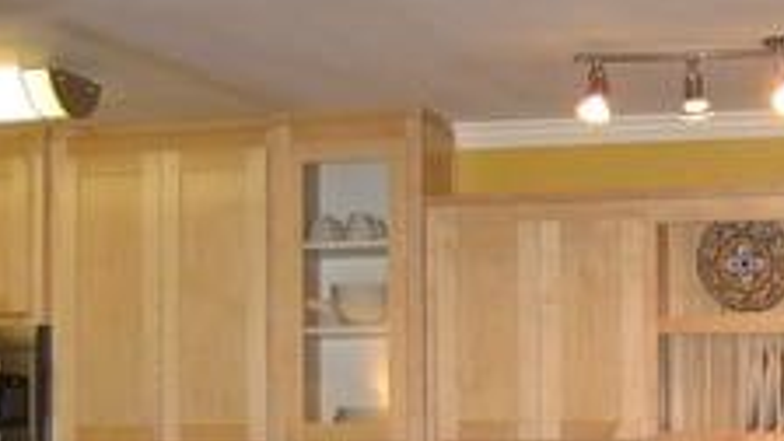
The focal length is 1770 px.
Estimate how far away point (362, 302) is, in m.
5.363
